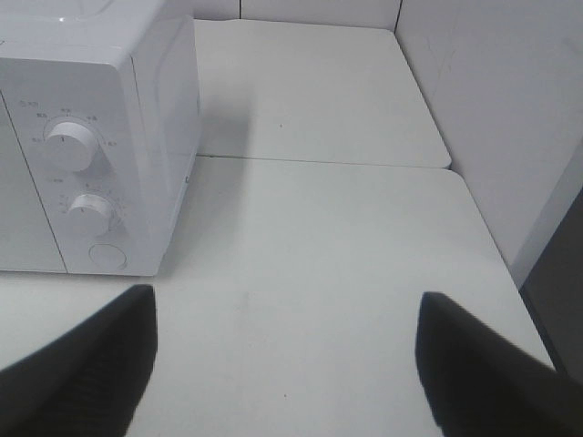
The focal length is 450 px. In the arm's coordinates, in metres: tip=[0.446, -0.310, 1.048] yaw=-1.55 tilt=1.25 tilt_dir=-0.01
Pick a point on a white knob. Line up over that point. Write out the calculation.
White knob: pixel (71, 145)
Going straight down, the gripper lands: below the image
Gap right in the image ≈ -0.154 m
Gap up in the image ≈ 0.227 m
Image right, in the arm's axes = (cos(yaw), sin(yaw)) = (cos(-1.55), sin(-1.55)) = (0.021, -1.000)
Image up, in the arm's axes = (-sin(yaw), cos(yaw)) = (1.000, 0.021)
Move = gap right × image right + gap up × image up = -0.154 × (0.021, -1.000) + 0.227 × (1.000, 0.021) = (0.224, 0.159) m
Target = tip + move = (0.446, -0.310) + (0.224, 0.159) = (0.670, -0.151) m
Distance to move = √(0.224² + 0.159²) = 0.275 m
Already lined up (within 0.02 m)? 0.275 ≥ 0.02, so no
